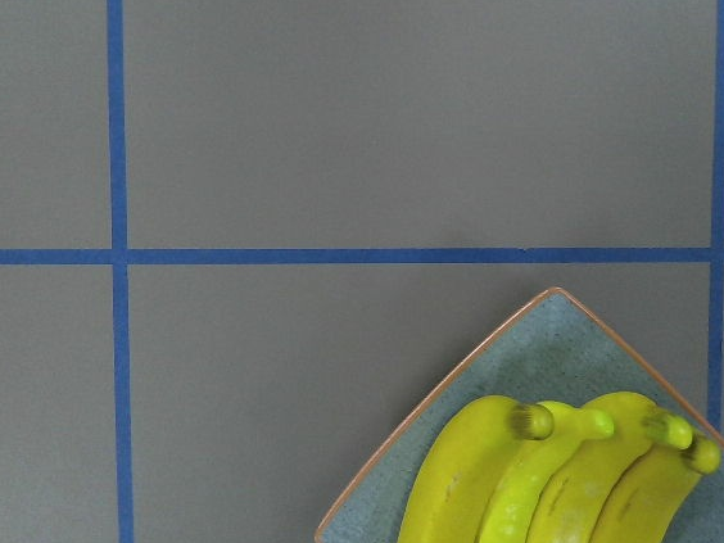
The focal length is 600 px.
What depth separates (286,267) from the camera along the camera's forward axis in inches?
15.78

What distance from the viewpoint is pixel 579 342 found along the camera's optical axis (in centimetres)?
34.9

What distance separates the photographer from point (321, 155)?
0.396m

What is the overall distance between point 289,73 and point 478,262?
177 mm

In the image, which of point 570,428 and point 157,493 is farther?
point 157,493

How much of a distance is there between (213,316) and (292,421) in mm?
89

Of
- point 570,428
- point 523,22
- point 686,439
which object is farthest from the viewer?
point 523,22

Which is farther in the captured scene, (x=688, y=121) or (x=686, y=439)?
(x=688, y=121)

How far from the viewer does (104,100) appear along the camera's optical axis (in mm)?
393

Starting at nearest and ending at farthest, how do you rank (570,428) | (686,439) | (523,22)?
1. (686,439)
2. (570,428)
3. (523,22)

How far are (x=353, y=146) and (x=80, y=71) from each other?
184 millimetres

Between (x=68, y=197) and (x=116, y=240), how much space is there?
1.64 inches

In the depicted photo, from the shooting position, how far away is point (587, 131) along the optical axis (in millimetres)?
395

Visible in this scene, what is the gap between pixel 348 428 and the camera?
408mm

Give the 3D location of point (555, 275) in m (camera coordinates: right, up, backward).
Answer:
(0.131, -0.003, -0.402)

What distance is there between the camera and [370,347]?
40.4cm

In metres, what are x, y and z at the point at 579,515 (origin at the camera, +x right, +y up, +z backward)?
(0.128, -0.143, -0.348)

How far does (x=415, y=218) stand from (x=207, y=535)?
0.848 ft

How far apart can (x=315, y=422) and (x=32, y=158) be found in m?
0.256

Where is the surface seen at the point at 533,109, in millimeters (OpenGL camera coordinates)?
(115, 108, -394)

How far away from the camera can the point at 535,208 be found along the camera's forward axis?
398 mm

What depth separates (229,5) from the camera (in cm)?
38.9

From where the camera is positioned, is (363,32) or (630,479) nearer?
(630,479)
